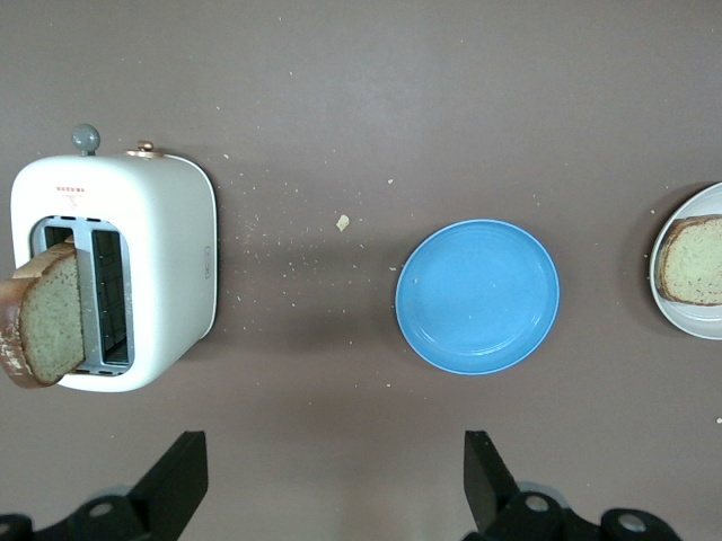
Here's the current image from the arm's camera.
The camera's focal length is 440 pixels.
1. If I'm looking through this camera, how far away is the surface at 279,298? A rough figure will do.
about 56 centimeters
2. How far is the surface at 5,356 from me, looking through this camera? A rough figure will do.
about 33 centimeters
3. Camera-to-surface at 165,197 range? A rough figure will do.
about 40 centimeters
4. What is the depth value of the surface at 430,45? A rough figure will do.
about 48 centimeters
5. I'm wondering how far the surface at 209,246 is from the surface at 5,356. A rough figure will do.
about 22 centimeters
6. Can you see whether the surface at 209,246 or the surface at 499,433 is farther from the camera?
the surface at 499,433
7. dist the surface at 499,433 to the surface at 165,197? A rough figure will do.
about 51 centimeters
